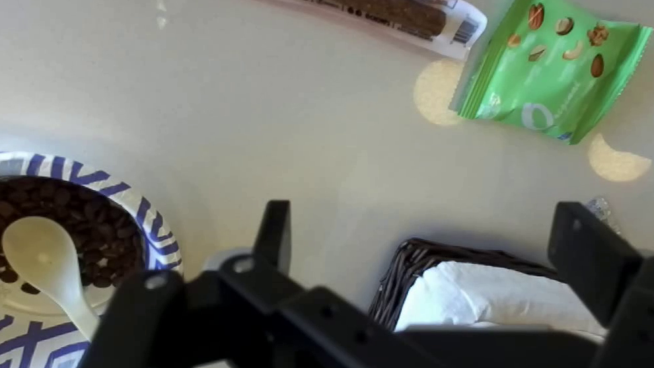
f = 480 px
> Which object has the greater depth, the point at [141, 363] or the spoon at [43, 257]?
The spoon at [43, 257] is farther.
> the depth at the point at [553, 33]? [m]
Around 0.297m.
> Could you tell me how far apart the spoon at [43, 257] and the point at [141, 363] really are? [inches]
About 9.4in.
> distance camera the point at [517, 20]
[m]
About 0.294m from the camera.
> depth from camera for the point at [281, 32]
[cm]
Estimated at 27.4cm.
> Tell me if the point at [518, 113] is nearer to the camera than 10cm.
No.
